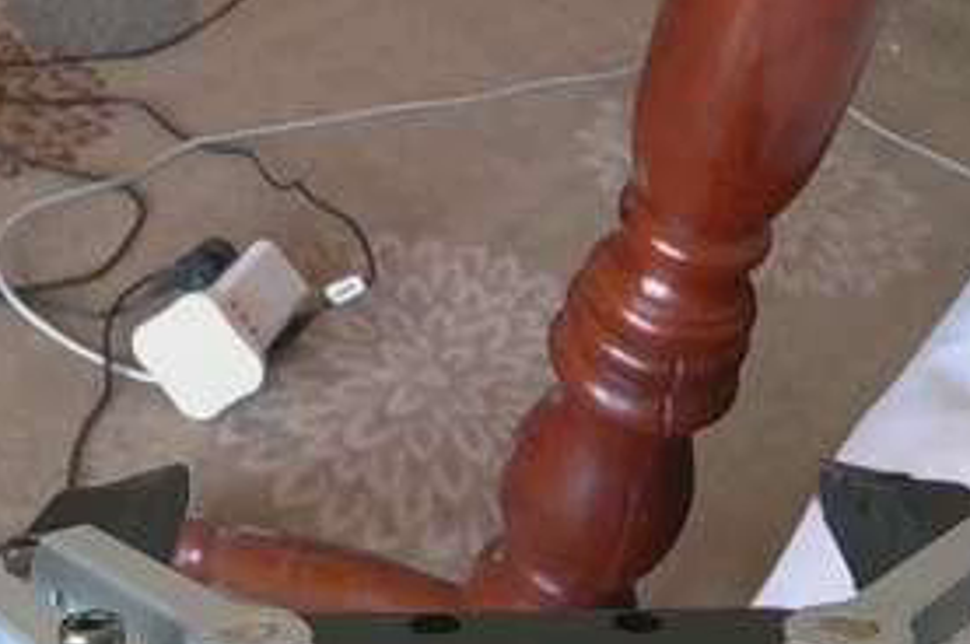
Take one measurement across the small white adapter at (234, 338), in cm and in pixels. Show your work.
True size ≈ 9.9 cm
Opposite edges: (200, 290), (265, 382)
Apparent size = √((265 − 200)² + (382 − 290)²) = 113 px
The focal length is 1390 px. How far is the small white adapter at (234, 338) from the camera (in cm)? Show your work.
Distance from the camera = focal length × true size ÷ apparent size = 1390 × 9.9 ÷ 113 = 121.8 cm
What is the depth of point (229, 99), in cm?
167.4
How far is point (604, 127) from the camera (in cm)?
179.6
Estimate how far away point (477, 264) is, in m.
1.511
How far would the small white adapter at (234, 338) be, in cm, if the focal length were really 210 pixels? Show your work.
Distance from the camera = focal length × true size ÷ apparent size = 210 × 9.9 ÷ 113 = 18.4 cm
